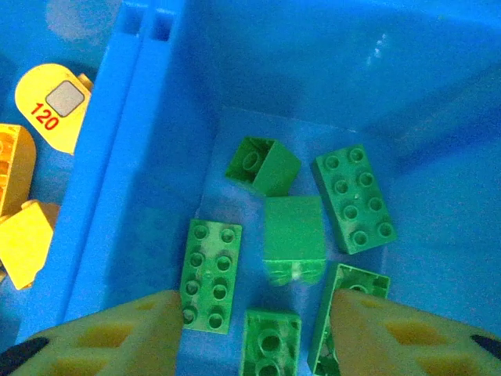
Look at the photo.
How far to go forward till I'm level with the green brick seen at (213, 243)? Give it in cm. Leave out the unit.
8.3
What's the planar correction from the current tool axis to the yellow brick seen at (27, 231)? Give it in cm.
left by 12.9 / down by 2.4
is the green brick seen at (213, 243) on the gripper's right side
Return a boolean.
false
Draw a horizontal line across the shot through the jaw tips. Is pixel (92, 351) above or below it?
below
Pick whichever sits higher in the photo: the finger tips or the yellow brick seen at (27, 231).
the yellow brick seen at (27, 231)
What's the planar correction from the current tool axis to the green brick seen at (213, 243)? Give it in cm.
left by 2.5 / down by 3.7
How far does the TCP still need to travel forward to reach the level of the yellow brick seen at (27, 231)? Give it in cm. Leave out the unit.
7.5
